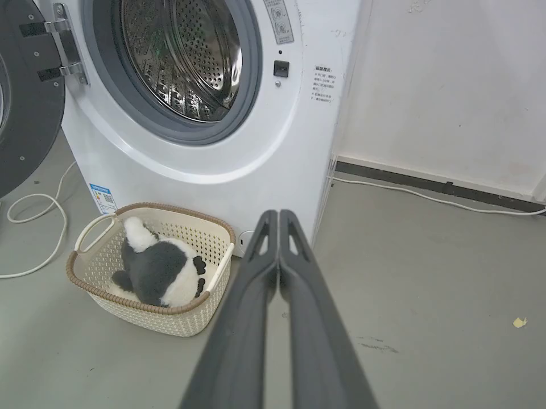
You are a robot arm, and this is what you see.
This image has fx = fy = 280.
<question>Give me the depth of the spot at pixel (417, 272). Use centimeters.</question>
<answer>72.9 centimetres.</answer>
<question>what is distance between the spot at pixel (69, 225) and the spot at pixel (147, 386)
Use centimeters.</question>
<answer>53.6 centimetres.</answer>
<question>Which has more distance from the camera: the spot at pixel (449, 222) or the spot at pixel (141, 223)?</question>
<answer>The spot at pixel (449, 222).</answer>
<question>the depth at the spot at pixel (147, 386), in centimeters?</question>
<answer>50.3 centimetres.</answer>
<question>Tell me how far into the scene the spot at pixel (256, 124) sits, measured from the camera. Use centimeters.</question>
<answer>47.6 centimetres.</answer>
